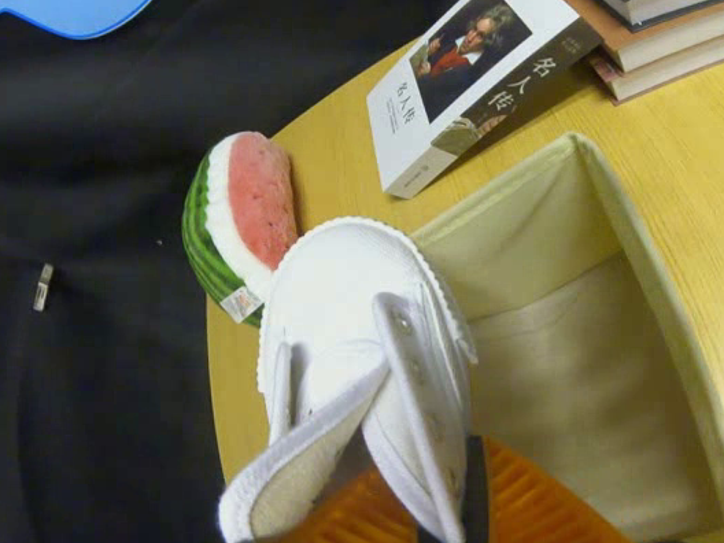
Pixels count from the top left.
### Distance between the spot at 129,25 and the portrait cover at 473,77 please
About 58.5 cm.

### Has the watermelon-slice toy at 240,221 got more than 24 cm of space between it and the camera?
Yes.

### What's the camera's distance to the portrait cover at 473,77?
About 36.3 cm.

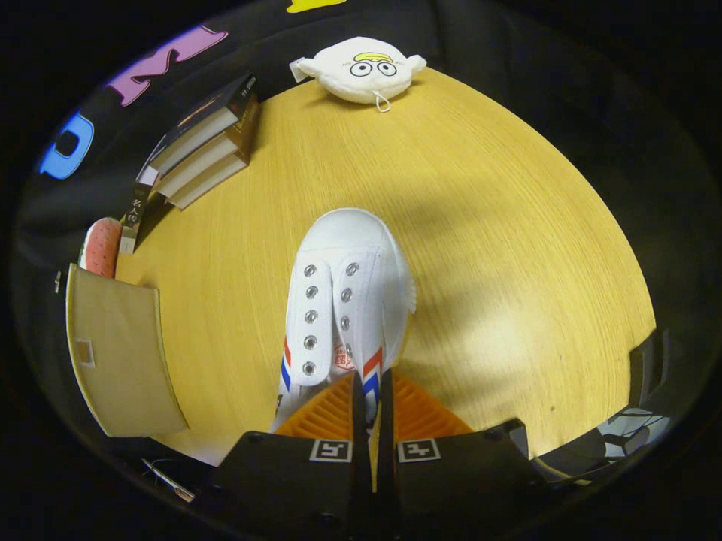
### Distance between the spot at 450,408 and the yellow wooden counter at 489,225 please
About 18.0 cm.

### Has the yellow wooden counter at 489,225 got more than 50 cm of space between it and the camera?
No.

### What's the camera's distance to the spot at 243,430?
About 20.0 cm.

